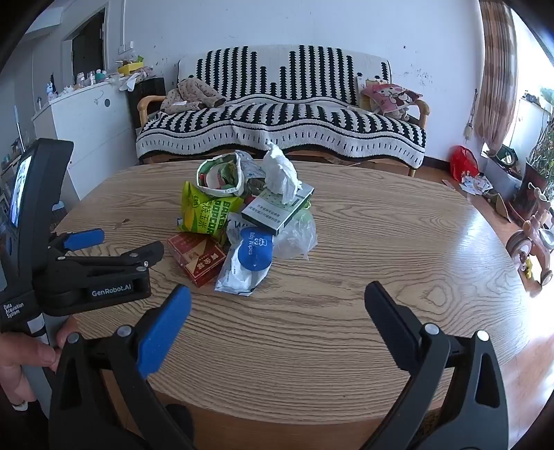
### Let me check the distance from the surface at (x=108, y=198) to the red cigarette box at (x=197, y=256). (Unit: centimetres)
40.3 cm

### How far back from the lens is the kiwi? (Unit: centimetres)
not in this picture

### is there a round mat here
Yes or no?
no

### distance from the surface at (x=184, y=113) to the surface at (x=186, y=73)? (Unit: centimetres)
57.5 cm

### Where in the image can you see a round wooden table?
(x=381, y=249)

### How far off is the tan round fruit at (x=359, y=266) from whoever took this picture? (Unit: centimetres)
not visible

